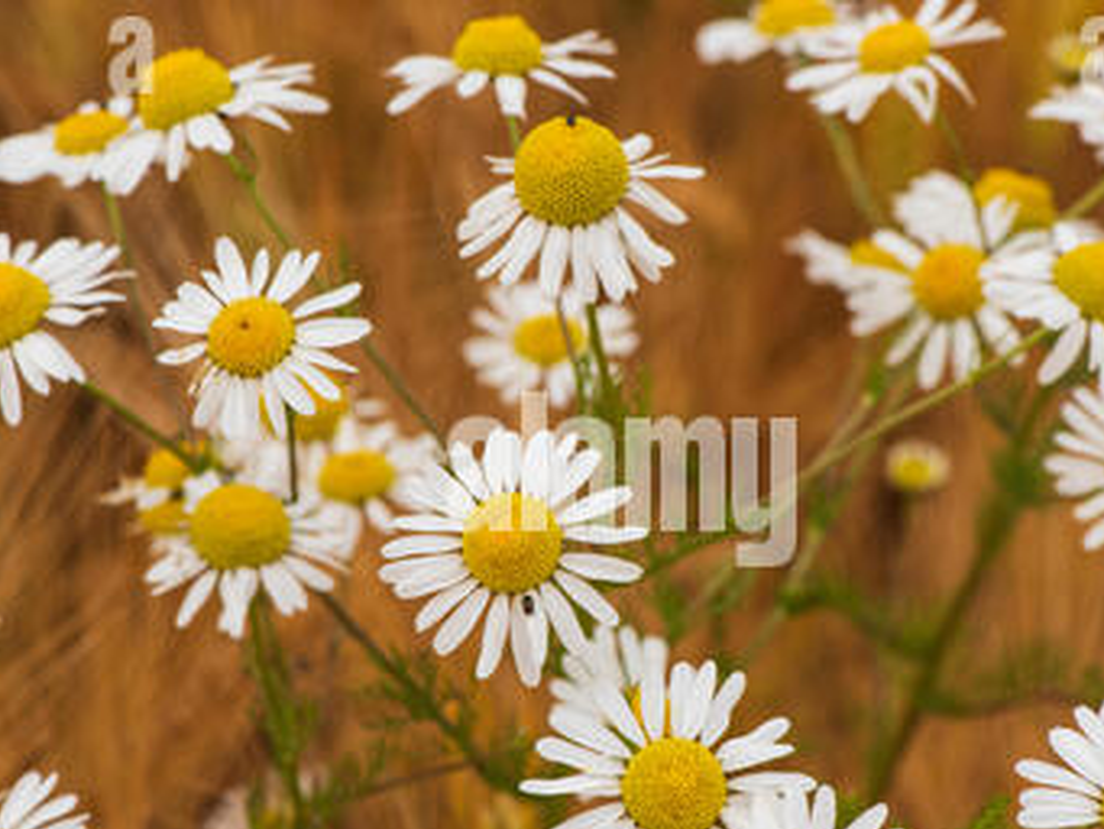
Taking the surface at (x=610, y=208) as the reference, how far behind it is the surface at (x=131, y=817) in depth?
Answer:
About 6.1 centimeters
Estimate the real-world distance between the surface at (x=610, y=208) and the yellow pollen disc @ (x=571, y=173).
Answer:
About 0.7 centimeters
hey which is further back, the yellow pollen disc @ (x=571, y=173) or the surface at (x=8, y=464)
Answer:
The surface at (x=8, y=464)
